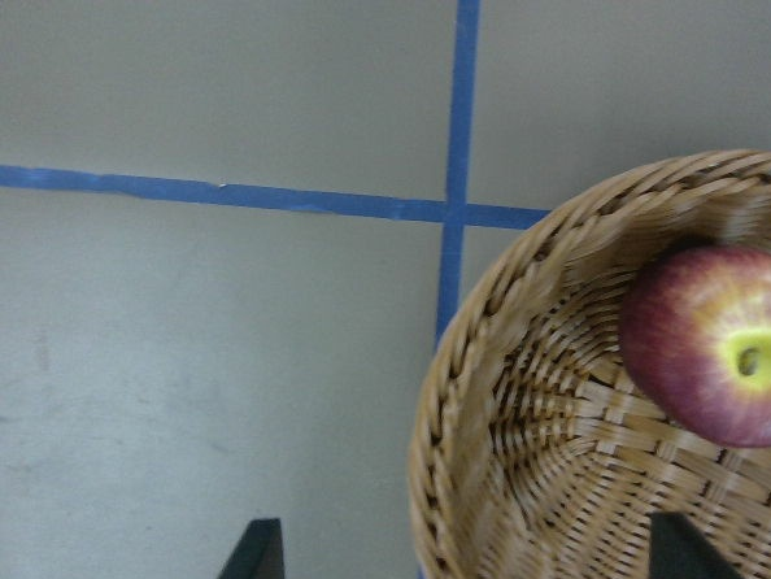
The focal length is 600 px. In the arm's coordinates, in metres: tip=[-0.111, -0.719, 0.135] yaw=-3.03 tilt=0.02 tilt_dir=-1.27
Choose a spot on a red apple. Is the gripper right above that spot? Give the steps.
Red apple: pixel (724, 325)
Spot straight below the gripper: (451, 452)
Error right in the image: about 0.095 m
Error up in the image: about 0.046 m
Image right, in the arm's axes = (cos(yaw), sin(yaw)) = (cos(-3.03), sin(-3.03)) = (-0.994, -0.111)
Image up, in the arm's axes = (-sin(yaw), cos(yaw)) = (0.111, -0.994)
Move = error right * image right + error up * image up = 0.095 * (-0.994, -0.111) + 0.046 * (0.111, -0.994) = (-0.089, -0.056) m
Target = tip + move = (-0.111, -0.719) + (-0.089, -0.056) = (-0.200, -0.775) m
Length of the move = sqrt((-0.089)^2 + (-0.056)^2) = 0.105 m
Lined up (within 0.02 m)? 0.105 >= 0.02, so no
